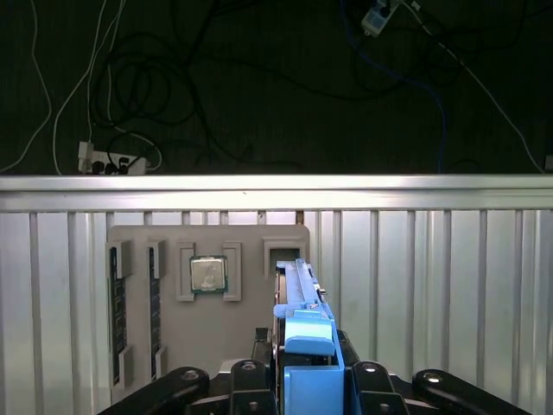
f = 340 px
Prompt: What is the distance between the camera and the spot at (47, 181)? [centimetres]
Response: 35.3 cm

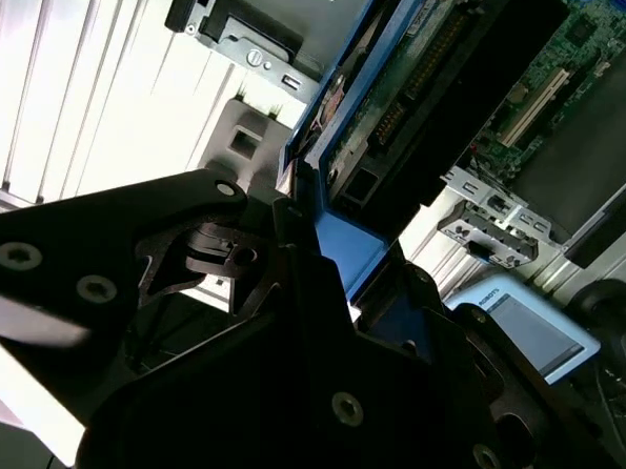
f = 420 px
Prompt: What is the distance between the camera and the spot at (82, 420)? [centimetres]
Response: 6.0 cm

